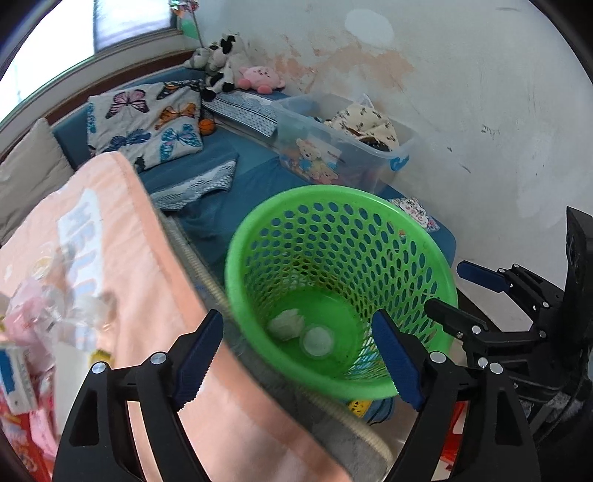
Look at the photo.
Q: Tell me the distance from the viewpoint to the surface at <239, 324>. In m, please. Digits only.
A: 0.176
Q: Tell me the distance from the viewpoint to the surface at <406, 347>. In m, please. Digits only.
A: 0.076
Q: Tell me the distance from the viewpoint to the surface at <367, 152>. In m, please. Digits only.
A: 0.520
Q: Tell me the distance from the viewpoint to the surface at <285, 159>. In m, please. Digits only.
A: 0.774
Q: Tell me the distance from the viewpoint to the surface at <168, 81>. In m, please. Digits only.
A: 0.756
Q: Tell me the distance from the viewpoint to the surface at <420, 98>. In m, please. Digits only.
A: 0.537
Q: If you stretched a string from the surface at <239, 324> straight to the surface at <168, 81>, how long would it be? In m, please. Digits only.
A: 1.221
